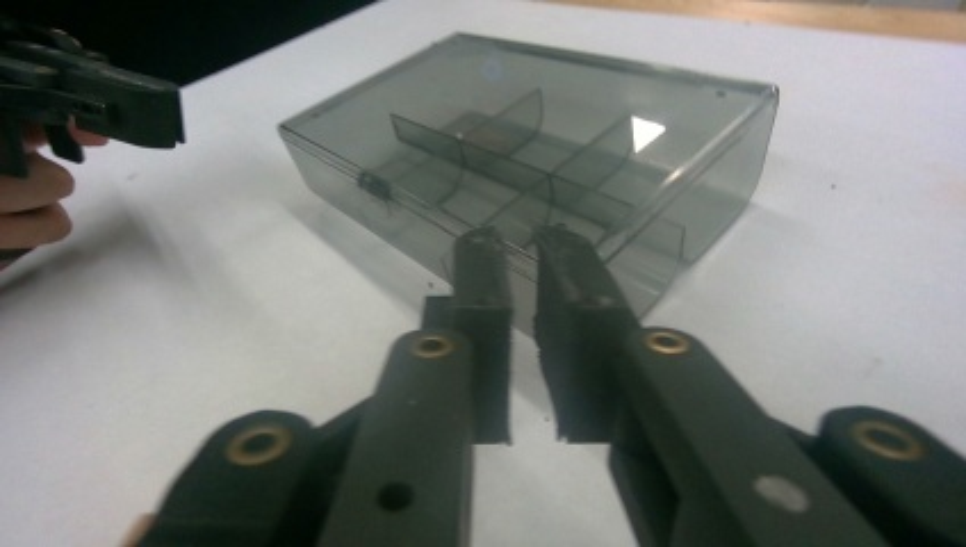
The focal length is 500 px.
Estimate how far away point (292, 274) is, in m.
0.23
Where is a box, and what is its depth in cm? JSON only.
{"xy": [511, 135], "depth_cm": 27.0}
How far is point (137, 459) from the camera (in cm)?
17.5
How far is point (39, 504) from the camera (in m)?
0.17
